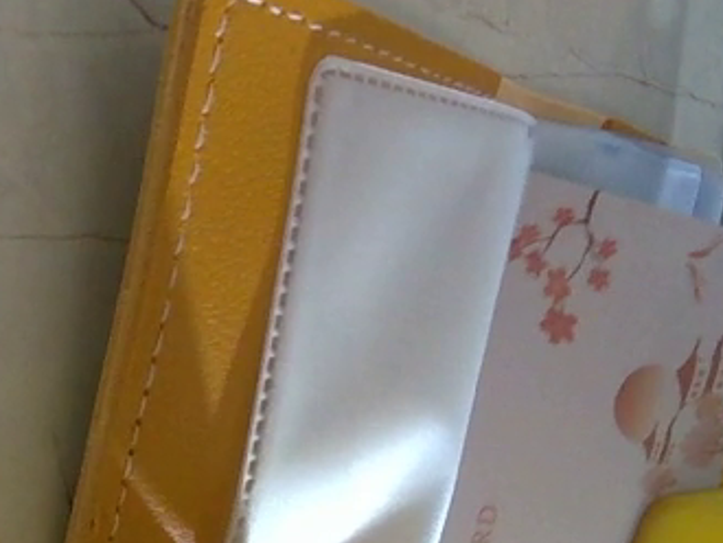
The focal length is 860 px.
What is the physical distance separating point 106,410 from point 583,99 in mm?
111

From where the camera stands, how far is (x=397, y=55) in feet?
0.288

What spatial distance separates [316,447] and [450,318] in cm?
2.4

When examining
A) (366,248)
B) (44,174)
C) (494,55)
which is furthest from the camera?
(494,55)

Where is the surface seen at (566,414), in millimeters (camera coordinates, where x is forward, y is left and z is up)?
(129, -29, -21)

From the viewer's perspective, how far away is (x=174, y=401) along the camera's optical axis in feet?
0.247

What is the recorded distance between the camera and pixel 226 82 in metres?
0.071

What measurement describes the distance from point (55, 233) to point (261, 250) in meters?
0.019

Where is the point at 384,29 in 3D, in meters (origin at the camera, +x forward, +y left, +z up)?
(0.085, -0.002, 0.023)

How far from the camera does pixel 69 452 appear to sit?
0.075 meters

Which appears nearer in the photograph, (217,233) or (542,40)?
(217,233)

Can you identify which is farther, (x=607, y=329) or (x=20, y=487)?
(x=607, y=329)

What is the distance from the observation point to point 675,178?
0.473ft

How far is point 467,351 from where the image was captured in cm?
10.9

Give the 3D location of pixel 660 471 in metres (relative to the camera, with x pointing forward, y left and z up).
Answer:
(0.144, -0.047, -0.032)

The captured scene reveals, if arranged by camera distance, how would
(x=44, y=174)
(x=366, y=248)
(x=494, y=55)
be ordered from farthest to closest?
(x=494, y=55)
(x=366, y=248)
(x=44, y=174)

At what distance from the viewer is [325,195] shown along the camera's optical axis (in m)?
0.082

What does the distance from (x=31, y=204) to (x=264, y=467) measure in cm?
3.5

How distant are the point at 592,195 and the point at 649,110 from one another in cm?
7.1

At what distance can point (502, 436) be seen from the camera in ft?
0.405

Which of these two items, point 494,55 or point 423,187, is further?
point 494,55

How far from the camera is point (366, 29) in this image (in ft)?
0.273

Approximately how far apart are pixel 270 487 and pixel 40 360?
0.028m
